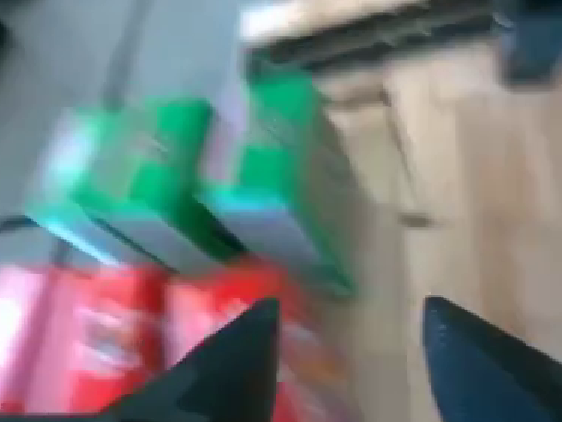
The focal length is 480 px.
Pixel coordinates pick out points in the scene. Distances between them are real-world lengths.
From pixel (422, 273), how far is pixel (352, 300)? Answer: 4.6 cm.
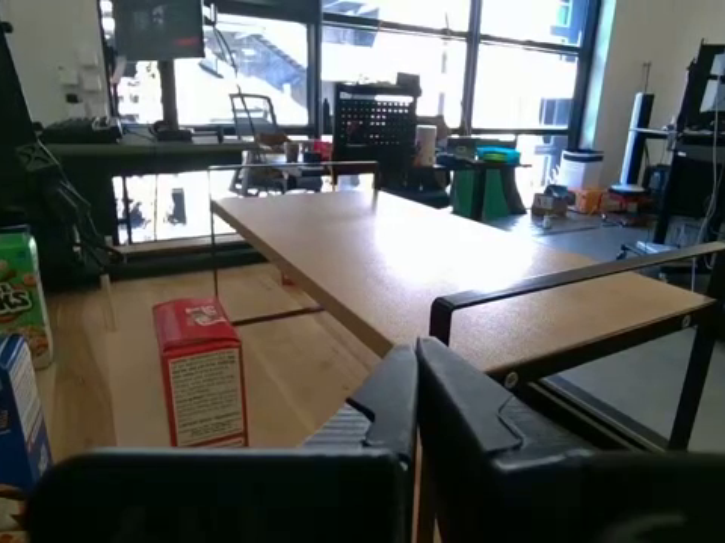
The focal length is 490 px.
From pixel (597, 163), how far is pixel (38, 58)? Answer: 477.1 cm.
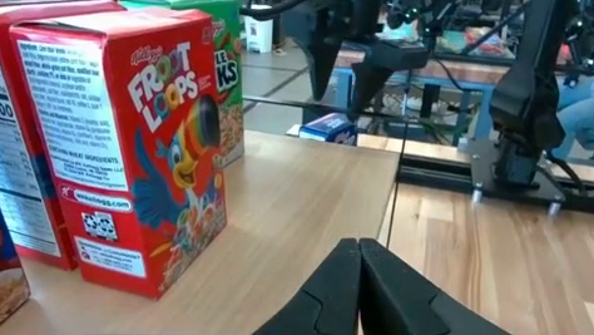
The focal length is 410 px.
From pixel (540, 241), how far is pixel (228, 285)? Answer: 44.9 cm.
